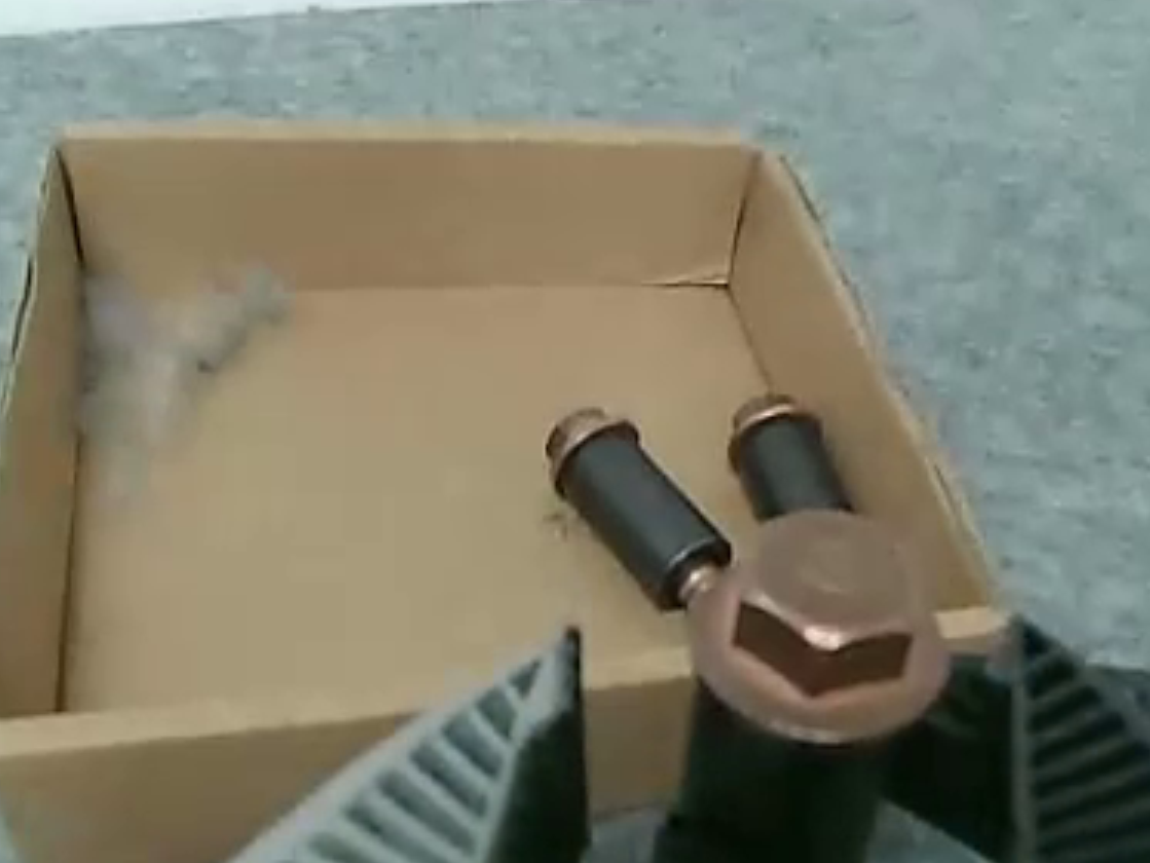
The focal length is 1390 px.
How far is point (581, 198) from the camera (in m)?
0.349
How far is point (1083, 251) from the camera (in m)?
0.420
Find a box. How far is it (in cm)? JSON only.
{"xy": [374, 161], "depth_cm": 33.1}
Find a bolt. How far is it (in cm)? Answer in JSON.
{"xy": [633, 510], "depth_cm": 28.7}
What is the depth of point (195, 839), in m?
0.223
